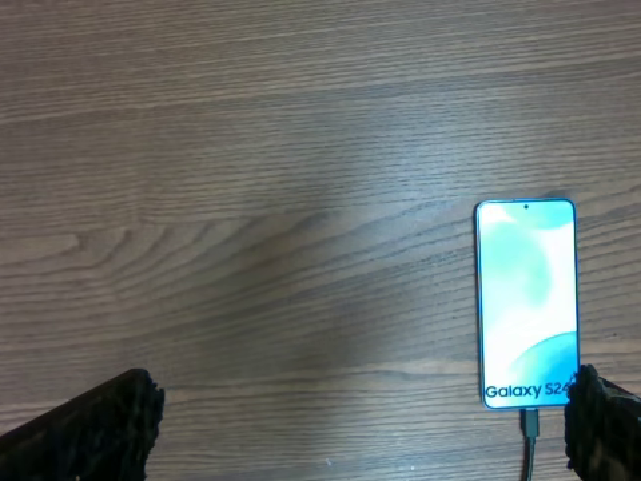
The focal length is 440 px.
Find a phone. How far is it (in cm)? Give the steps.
Location: (525, 226)
Edge pixels: (524, 199), (531, 406)
Size in pixels = sqrt((531 - 524)**2 + (406 - 199)**2) = 207 px
Actual size ~ 15.7 cm
Distance from the camera = focal length * actual size / size in pixels = 440 * 15.7 / 207 = 33.4 cm
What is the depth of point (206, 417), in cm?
32.9
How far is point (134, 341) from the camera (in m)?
0.326
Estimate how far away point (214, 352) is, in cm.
32.8
